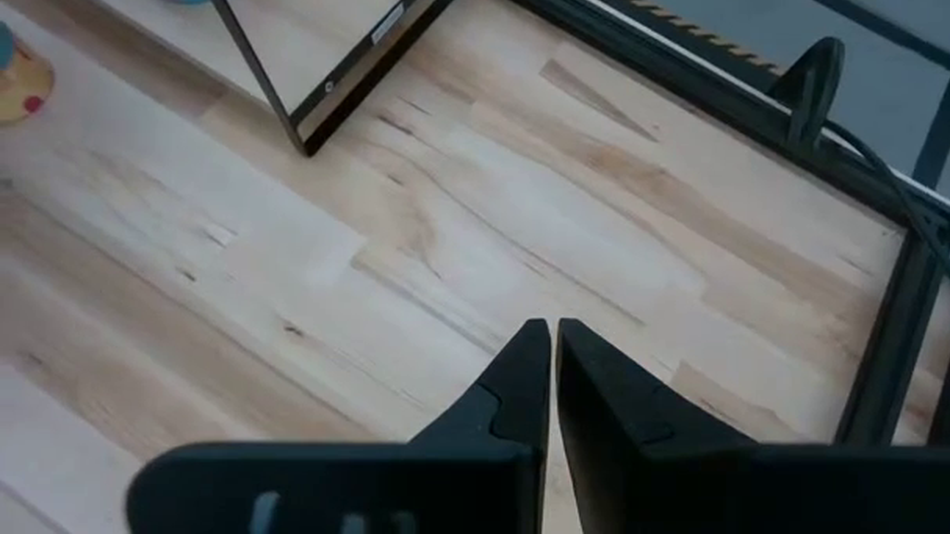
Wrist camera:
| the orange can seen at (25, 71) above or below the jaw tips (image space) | above |
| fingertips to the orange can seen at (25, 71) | 17in |
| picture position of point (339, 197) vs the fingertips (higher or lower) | higher |
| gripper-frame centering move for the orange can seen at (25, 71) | left by 13in, up by 2in |
